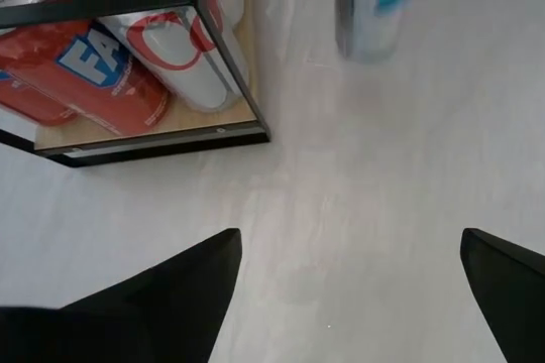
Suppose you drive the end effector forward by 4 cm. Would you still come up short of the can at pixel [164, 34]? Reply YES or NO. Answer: YES
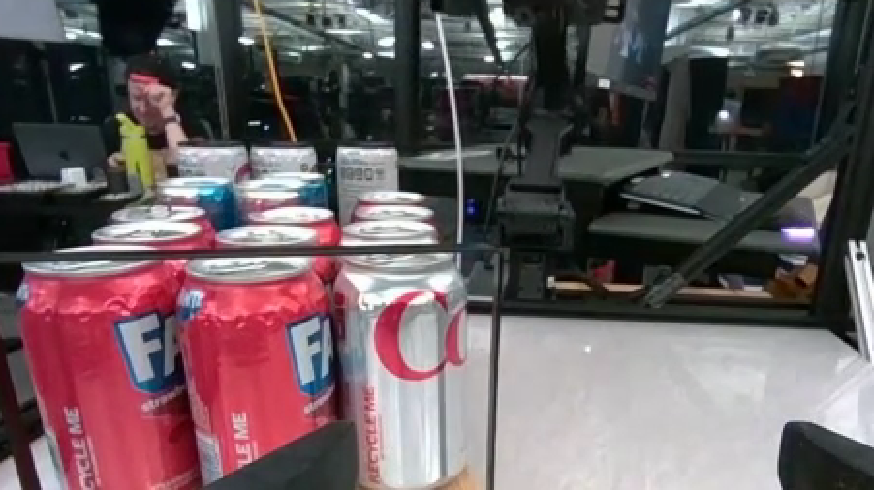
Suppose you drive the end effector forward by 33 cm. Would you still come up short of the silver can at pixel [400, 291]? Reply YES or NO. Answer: NO
